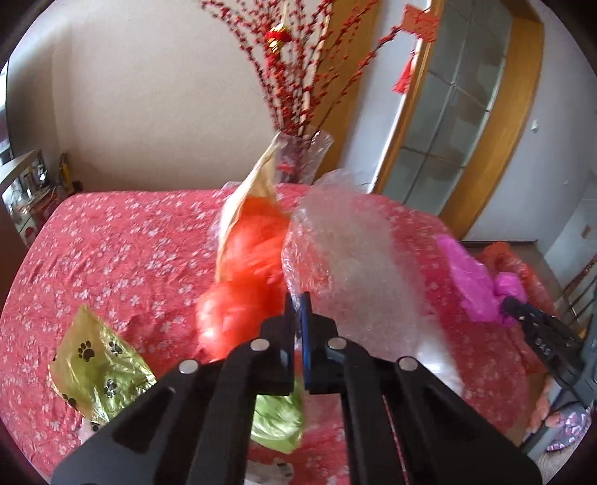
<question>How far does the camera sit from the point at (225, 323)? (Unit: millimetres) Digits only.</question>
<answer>119</answer>
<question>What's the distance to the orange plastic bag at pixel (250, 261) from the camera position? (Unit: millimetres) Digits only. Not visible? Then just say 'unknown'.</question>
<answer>139</answer>
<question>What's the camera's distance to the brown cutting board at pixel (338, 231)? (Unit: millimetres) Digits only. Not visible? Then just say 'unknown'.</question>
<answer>unknown</answer>
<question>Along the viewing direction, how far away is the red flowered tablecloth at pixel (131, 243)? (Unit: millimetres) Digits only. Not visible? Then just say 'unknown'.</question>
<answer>208</answer>
